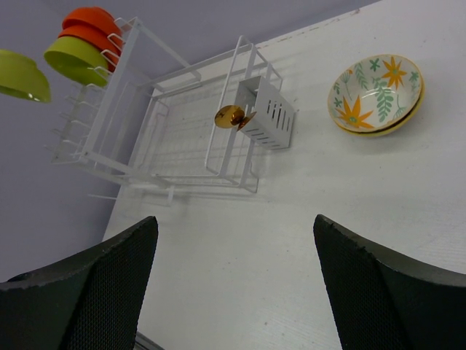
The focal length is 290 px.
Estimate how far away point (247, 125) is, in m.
0.466
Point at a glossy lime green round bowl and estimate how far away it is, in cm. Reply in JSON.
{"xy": [73, 57], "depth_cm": 51.0}
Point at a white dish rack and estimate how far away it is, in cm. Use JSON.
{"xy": [180, 149], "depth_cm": 74.2}
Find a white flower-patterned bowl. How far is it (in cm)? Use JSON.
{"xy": [377, 90], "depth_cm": 43.7}
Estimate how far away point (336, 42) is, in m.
0.546
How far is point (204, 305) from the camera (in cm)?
52.8
